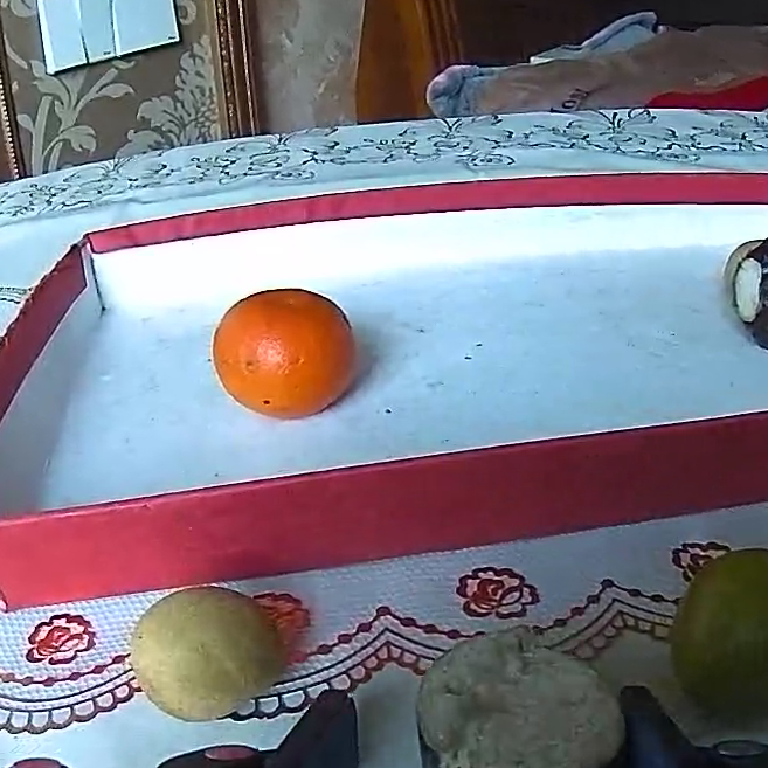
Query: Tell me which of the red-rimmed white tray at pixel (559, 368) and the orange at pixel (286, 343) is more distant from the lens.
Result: the red-rimmed white tray
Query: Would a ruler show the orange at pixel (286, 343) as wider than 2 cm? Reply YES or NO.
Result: YES
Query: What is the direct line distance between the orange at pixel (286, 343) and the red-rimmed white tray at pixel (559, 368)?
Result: about 9.1 cm
